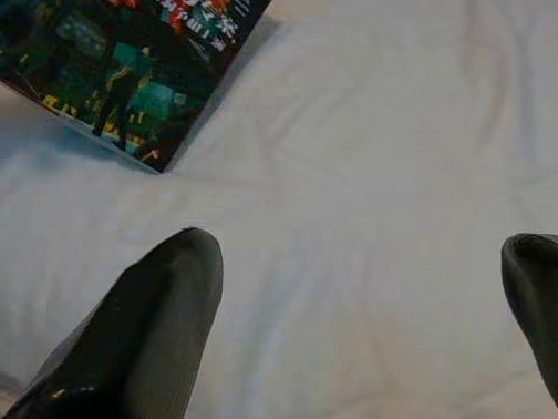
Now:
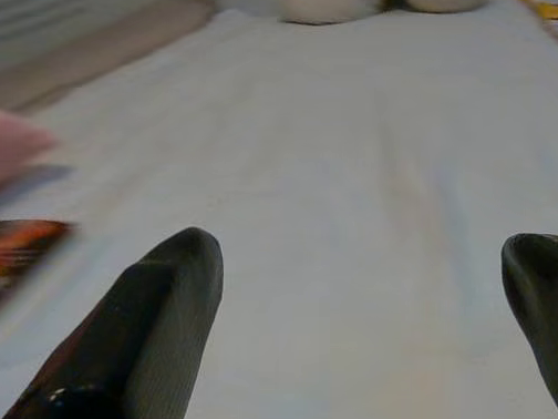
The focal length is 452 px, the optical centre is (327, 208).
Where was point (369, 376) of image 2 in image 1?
[436, 184]
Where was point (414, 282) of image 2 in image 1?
[490, 119]
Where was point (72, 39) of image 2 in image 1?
out of view
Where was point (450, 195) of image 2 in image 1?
[539, 52]
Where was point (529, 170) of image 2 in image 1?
out of view
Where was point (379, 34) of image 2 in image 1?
out of view
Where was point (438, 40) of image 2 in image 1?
out of view
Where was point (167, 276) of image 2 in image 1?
on the gripper
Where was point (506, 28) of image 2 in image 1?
out of view
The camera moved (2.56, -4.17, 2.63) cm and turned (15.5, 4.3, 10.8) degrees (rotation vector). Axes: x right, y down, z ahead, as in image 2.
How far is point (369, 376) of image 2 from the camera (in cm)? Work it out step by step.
Same point in image 1: (436, 184)
Lens distortion: small
Without the rotation = (436, 184) rotated by (-15.5, -4.3, -10.8) degrees = (407, 289)
Shift in y = 289 - 376 = -87 px
Pixels from centre = 289 - 208 = 81 px
Depth = (focal length * move down - pixels from centre * move ahead) / shift = (452 * (-4.17) - 81 * 2.63) / (-87) = (-1884.84 - 213.03) / (-87) = -2097.87 / (-87) = 24.1 cm
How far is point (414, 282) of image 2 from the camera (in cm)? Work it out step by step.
Same point in image 1: (490, 119)
Lens distortion: small
Without the rotation = (490, 119) rotated by (-15.5, -4.3, -10.8) degrees = (442, 218)
Shift in y = 218 - 282 = -64 px
Pixels from centre = 218 - 208 = 10 px
Depth = (focal length * move down - pixels from centre * move ahead) / shift = (452 * (-4.17) - 10 * 2.63) / (-64) = (-1884.84 - 26.3) / (-64) = -1911.14 / (-64) = 29.9 cm
